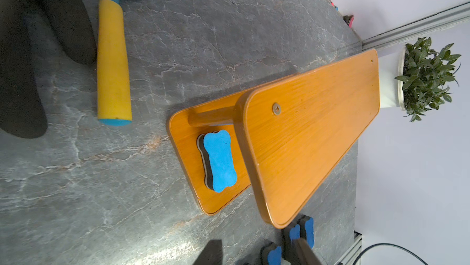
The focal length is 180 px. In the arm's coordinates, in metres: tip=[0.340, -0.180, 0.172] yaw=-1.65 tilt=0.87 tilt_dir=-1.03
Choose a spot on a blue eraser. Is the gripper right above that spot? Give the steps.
Blue eraser: pixel (214, 143)
Where the gripper would land: (162, 194)
Gap right in the picture ≈ 0.050 m
Gap up in the picture ≈ 0.055 m
Picture right, in the arm's axes = (cos(yaw), sin(yaw)) = (cos(-1.65), sin(-1.65)) = (-0.079, -0.997)
Picture up, in the arm's axes = (-sin(yaw), cos(yaw)) = (0.997, -0.079)
Move = gap right · picture right + gap up · picture up = 0.050 · (-0.079, -0.997) + 0.055 · (0.997, -0.079) = (0.051, -0.054) m
New position = tip + move = (0.340, -0.180) + (0.051, -0.054) = (0.391, -0.234) m
Length of the move = √(0.051² + (-0.054)²) = 0.074 m
Lined up (within 0.02 m)? 0.074 ≥ 0.02, so no
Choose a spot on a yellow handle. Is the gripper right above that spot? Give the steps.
Yellow handle: pixel (114, 96)
Where the gripper would land: (162, 194)
Gap right in the picture ≈ -0.046 m
Gap up in the picture ≈ 0.094 m
Picture right, in the arm's axes = (cos(yaw), sin(yaw)) = (cos(-1.65), sin(-1.65)) = (-0.079, -0.997)
Picture up, in the arm's axes = (-sin(yaw), cos(yaw)) = (0.997, -0.079)
Move = gap right · picture right + gap up · picture up = -0.046 · (-0.079, -0.997) + 0.094 · (0.997, -0.079) = (0.097, 0.038) m
New position = tip + move = (0.340, -0.180) + (0.097, 0.038) = (0.437, -0.142) m
Length of the move = √(0.097² + 0.038²) = 0.104 m
Lined up (within 0.02 m)? 0.104 ≥ 0.02, so no
